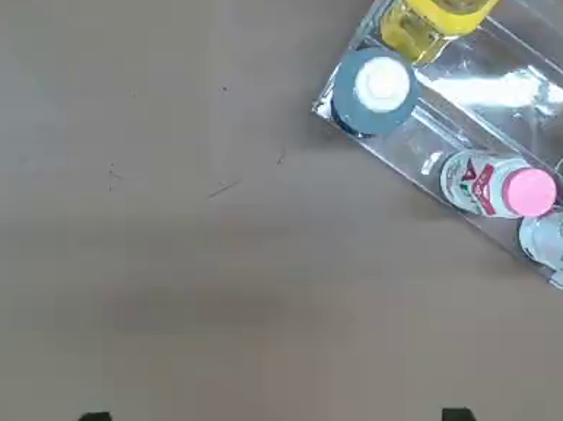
The depth of the surface at (22, 265) minus the depth of the tray @ (531, 54) comes out to 14.0 centimeters.
The depth of the surface at (339, 150) is 64.2 centimeters.
The distance between the camera and the surface at (522, 152) comes out to 55.2 centimeters.
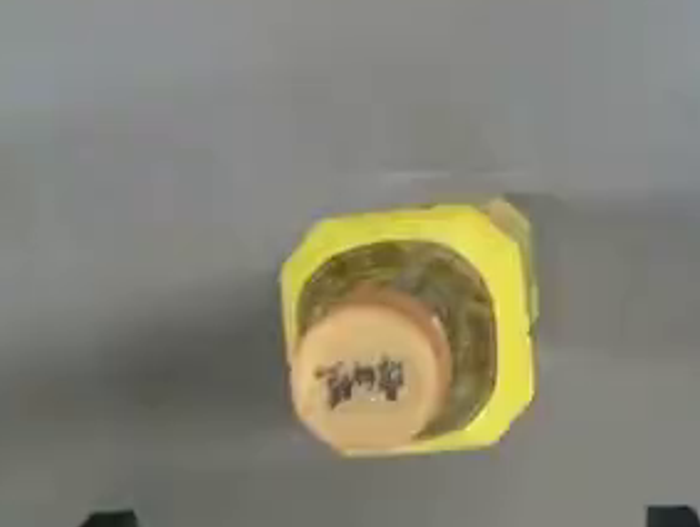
The depth of the surface at (186, 345) minus the depth of the cap @ (372, 372) comes out to 23.7 centimeters.
The depth of the surface at (362, 327) is 18.7 centimeters.
The distance between the camera and the surface at (332, 23) comes out to 39.9 centimeters.
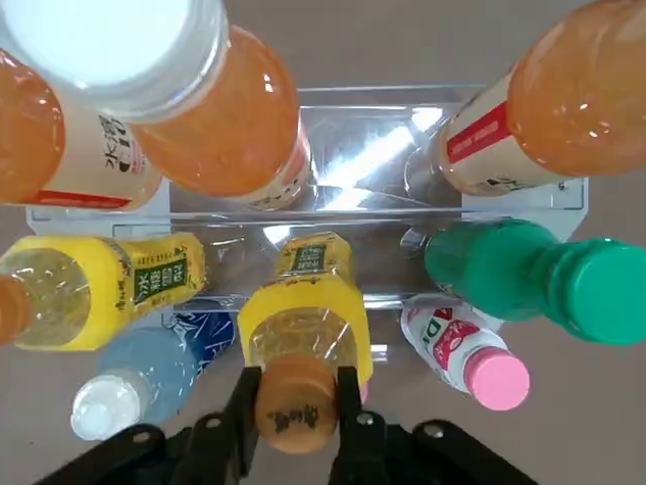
The depth of the green bottle @ (491, 268) is 23.3 centimeters.
The distance between the camera and the yellow drink @ (307, 309) comes out to 17.2 centimeters.
